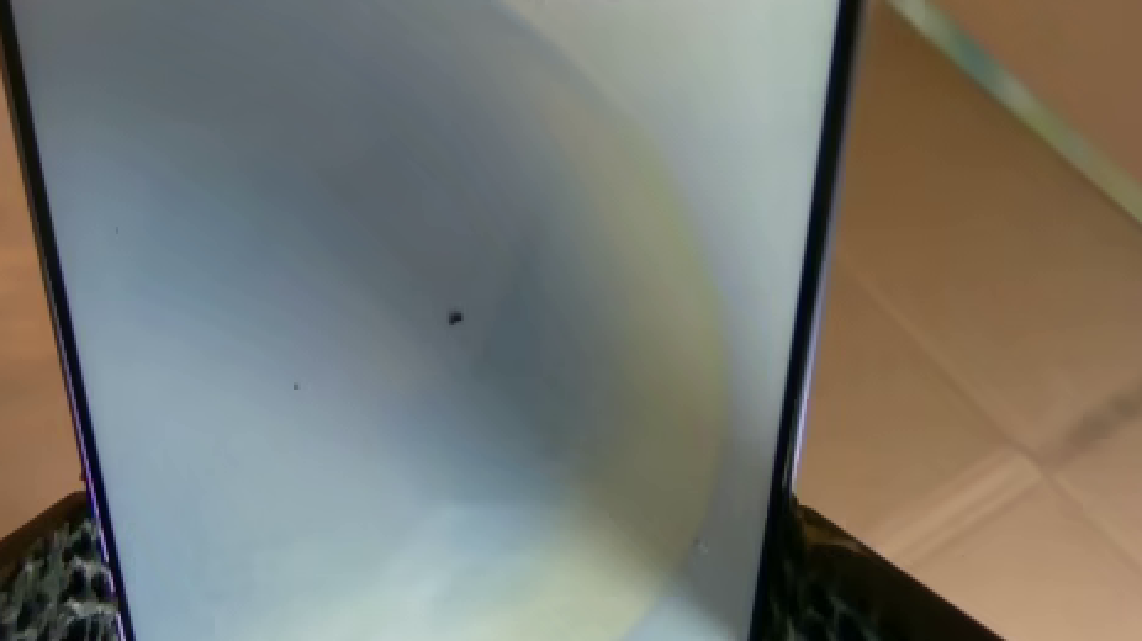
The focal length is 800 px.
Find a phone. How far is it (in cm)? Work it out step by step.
Position in the image: (427, 45)
Edge pixels: (40, 251), (825, 251)
Apparent size = 825 - 40 = 785 px
Actual size ≈ 7.4 cm
Depth = focal length * actual size / apparent size = 800 * 7.4 / 785 = 7.5 cm
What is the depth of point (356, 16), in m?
0.07
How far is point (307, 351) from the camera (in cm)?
7.9
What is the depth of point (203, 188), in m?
0.07
